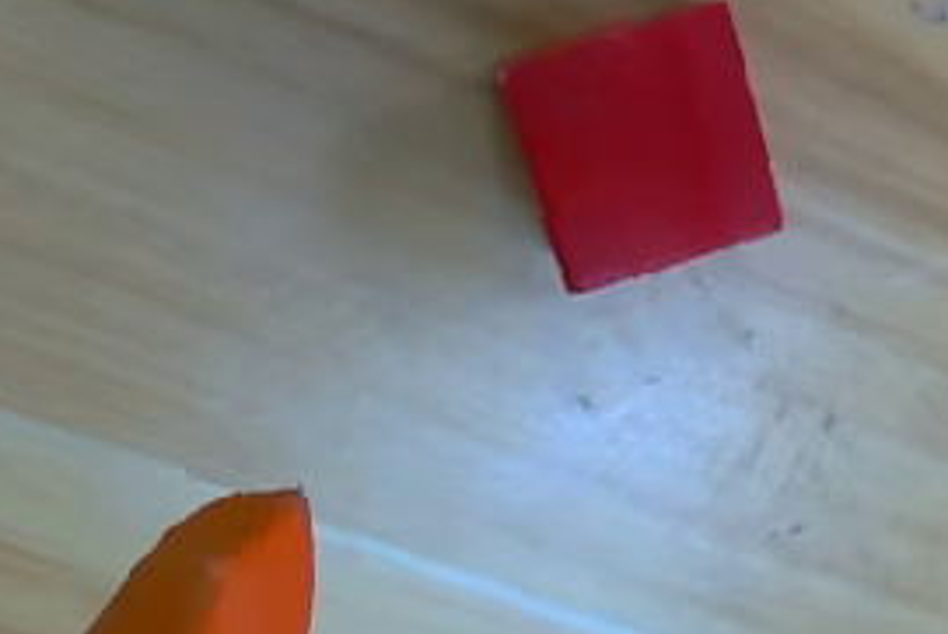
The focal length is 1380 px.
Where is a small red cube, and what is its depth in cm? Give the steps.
Location: (638, 117)
Edge pixels: (609, 28), (678, 260)
Size in pixels = √((678 - 609)² + (260 - 28)²) = 242 px
Actual size ≈ 4.0 cm
Distance from the camera = focal length × actual size / size in pixels = 1380 × 4.0 / 242 = 22.8 cm
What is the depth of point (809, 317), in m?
0.286
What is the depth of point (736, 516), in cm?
29.8
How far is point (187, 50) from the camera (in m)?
0.256
